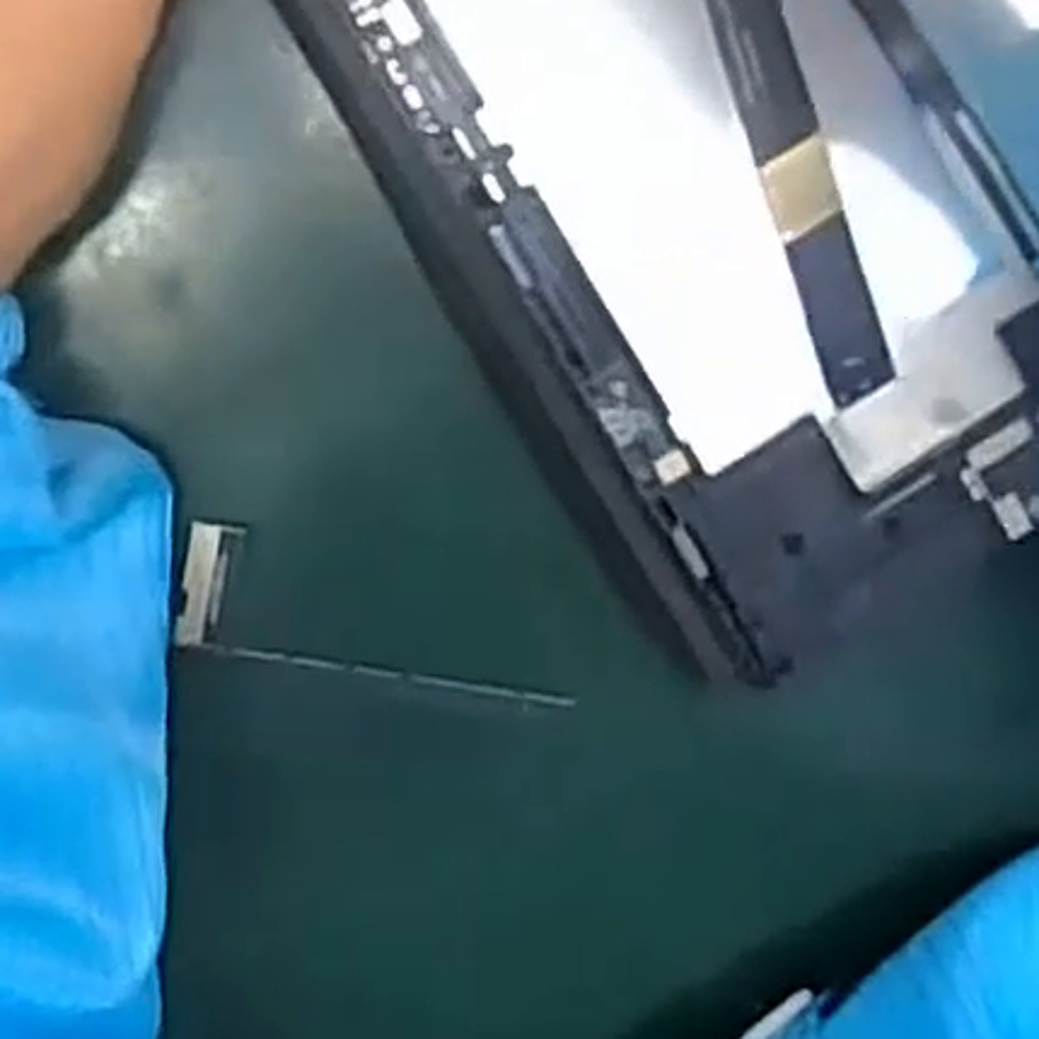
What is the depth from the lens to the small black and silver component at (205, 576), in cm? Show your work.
Edge pixels: (219, 522), (198, 647)
Actual size across the view ≈ 2.5 cm
Apparent size = √((219 − 198)² + (647 − 522)²) = 127 px
Focal length ≈ 1590 px
Distance = focal length × actual size ÷ apparent size = 1590 × 2.5 ÷ 127 = 31.3 cm
